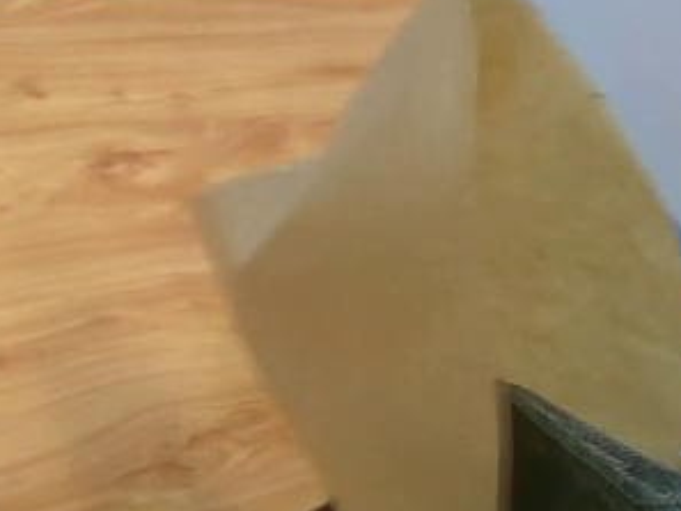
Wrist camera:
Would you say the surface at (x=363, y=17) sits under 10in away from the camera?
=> no
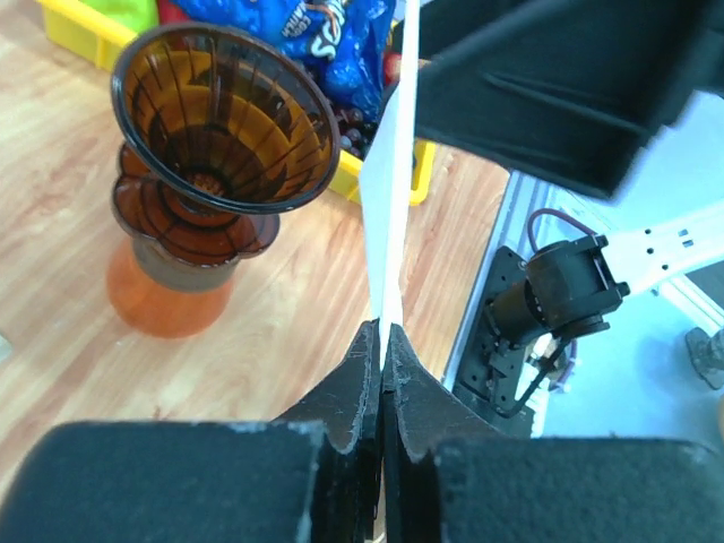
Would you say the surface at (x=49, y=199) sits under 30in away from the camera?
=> yes
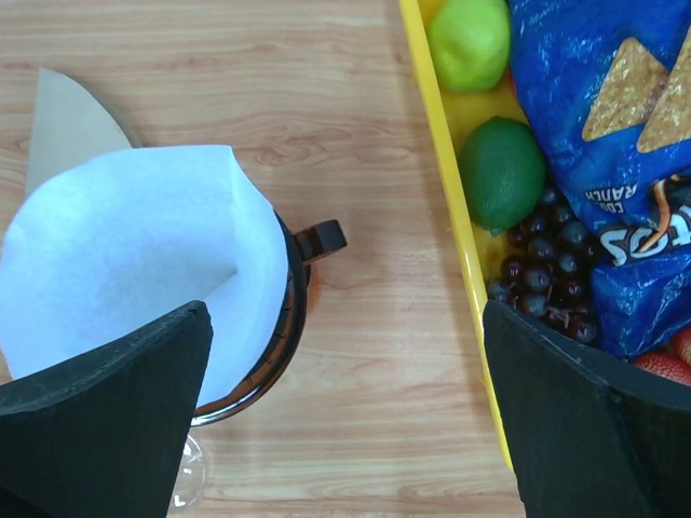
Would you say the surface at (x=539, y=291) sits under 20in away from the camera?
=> yes
